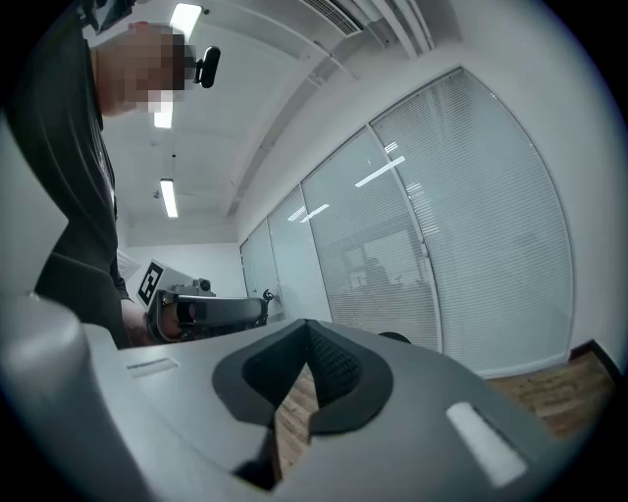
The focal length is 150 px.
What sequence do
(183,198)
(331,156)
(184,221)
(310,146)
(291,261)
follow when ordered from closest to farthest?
(331,156)
(310,146)
(291,261)
(183,198)
(184,221)

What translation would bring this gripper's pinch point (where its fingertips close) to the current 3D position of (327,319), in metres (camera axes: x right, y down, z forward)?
(0.190, 0.831, 1.666)

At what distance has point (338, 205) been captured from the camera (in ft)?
5.124

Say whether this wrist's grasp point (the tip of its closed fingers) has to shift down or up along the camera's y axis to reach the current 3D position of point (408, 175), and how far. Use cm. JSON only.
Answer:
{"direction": "up", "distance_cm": 64.6}

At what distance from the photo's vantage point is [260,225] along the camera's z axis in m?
2.981

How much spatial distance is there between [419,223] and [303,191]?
149.5 centimetres

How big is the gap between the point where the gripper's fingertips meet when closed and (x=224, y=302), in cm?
9.9

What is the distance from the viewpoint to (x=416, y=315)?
3.295ft

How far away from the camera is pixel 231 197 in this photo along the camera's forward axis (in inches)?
130.57

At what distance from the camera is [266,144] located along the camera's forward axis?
7.792 ft

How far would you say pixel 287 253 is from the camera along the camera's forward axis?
7.682 ft

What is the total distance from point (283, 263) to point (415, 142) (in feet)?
7.574

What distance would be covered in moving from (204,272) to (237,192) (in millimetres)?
2176

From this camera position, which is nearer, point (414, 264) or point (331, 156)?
point (414, 264)

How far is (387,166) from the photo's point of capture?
1.128 metres

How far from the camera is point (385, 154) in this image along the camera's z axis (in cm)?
111.4

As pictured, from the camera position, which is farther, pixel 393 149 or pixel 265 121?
pixel 265 121

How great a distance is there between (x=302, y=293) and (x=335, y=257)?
0.831m

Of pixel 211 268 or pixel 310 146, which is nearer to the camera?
pixel 310 146

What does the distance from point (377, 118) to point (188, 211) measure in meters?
4.576

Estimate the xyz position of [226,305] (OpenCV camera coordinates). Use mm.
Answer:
(-96, 62, 145)

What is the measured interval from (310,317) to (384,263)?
1.331 m

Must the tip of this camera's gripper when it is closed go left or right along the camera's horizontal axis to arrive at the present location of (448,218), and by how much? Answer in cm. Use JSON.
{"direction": "right", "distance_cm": 96.4}

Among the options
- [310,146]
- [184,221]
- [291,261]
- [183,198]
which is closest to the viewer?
[310,146]

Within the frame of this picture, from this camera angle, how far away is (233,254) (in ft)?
12.451

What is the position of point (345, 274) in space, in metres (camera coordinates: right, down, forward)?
(0.350, 0.260, 1.536)

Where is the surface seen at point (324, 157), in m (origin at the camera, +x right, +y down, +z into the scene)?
(0.140, -1.127, 1.637)
